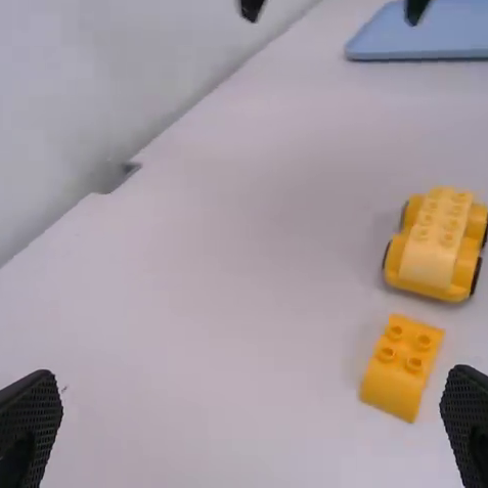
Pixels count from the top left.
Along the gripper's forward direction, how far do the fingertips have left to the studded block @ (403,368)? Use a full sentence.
Measured along the approach axis, the fingertips are short of the studded block @ (403,368) by 10.1 centimeters.
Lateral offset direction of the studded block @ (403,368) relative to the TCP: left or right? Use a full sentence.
The side of the gripper that the studded block @ (403,368) is on is the right.
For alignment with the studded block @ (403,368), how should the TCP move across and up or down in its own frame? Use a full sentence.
The sideways and vertical offset from the gripper's axis to the studded block @ (403,368) is 8.6 centimeters to the right and 8.8 centimeters down.
